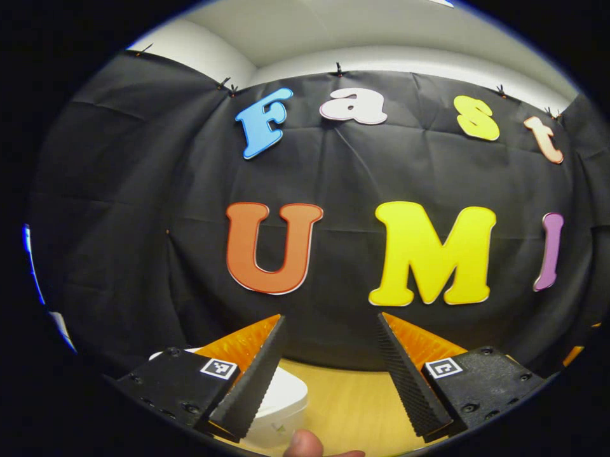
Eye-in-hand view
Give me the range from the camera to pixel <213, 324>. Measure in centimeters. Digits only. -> 60.6
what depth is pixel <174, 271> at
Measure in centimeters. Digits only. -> 63.9
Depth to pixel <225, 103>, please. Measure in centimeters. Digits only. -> 75.8
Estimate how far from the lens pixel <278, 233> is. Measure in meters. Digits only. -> 0.569
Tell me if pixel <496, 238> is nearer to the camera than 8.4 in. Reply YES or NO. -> NO.
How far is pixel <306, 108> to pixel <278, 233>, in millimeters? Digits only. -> 516
